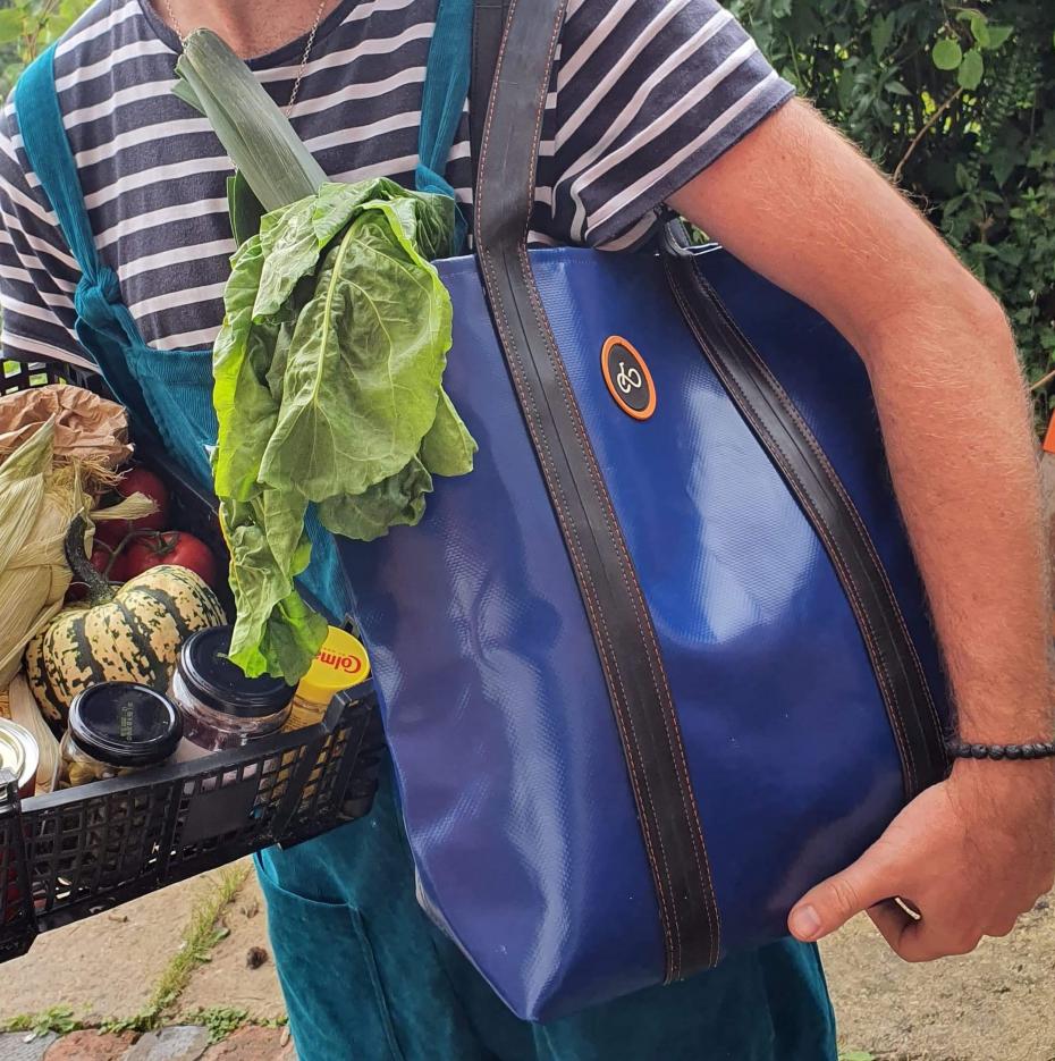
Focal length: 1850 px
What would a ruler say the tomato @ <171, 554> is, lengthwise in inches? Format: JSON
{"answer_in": 2.5}
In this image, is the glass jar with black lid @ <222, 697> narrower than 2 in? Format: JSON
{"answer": false}
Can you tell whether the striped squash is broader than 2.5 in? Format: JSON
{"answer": true}
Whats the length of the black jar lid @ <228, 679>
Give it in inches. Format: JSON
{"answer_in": 2.8}
